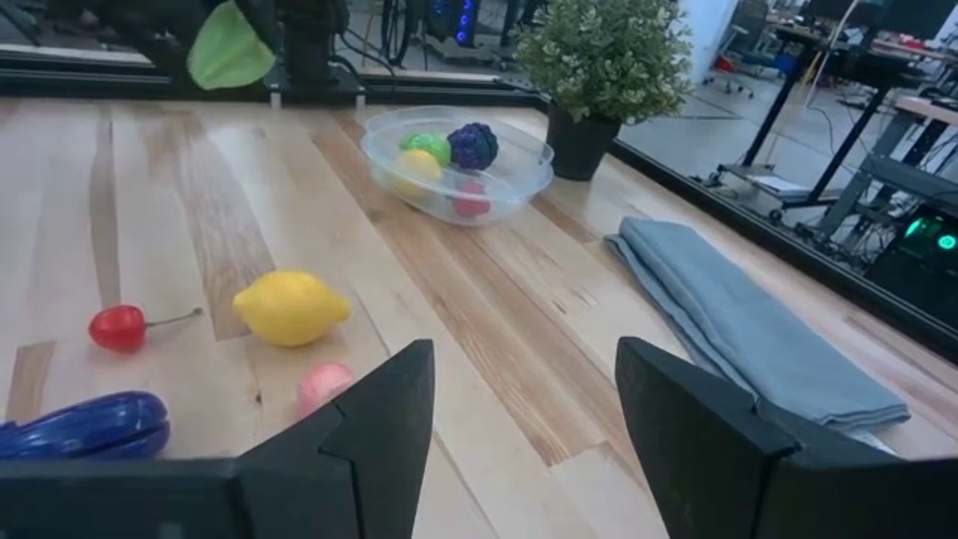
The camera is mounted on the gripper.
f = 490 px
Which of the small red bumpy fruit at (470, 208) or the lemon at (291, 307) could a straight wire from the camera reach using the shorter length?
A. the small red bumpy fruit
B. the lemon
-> B
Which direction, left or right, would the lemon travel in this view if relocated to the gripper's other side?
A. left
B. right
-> B
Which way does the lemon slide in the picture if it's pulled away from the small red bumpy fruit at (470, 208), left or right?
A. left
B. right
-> A
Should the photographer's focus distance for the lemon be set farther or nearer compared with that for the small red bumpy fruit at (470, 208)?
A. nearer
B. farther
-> A
